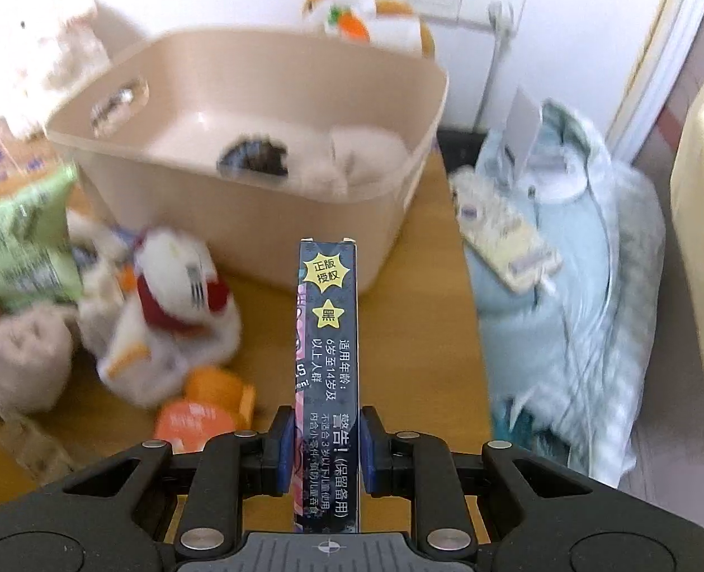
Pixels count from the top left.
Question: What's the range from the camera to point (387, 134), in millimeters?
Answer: Depth: 393 millimeters.

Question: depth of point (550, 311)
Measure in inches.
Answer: That's 15.0 inches.

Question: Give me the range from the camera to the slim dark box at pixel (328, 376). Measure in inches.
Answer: Roughly 4.8 inches.

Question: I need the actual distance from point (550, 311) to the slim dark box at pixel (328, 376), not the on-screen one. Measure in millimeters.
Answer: Straight line: 332 millimeters.

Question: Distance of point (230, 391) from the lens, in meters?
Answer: Around 0.230 meters.

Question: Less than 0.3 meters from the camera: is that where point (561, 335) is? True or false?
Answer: false

